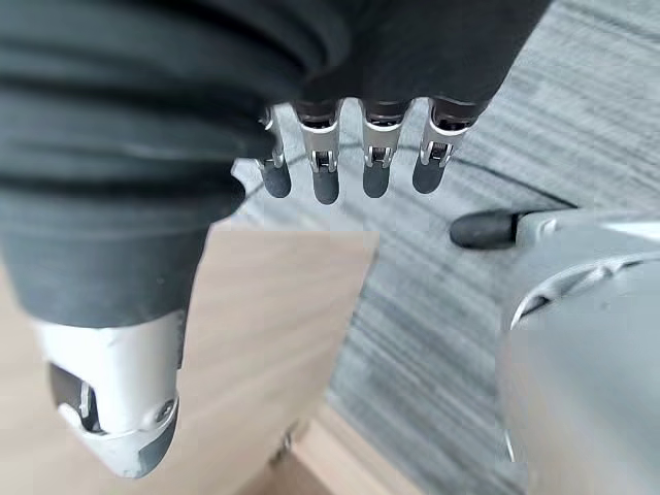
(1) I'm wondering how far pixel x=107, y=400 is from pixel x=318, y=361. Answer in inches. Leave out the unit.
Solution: 23.5
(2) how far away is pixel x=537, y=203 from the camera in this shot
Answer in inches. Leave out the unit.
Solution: 21.2
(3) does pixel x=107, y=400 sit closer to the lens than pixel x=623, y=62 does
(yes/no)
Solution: Yes
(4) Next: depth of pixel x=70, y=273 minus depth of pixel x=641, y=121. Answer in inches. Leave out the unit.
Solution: -16.4
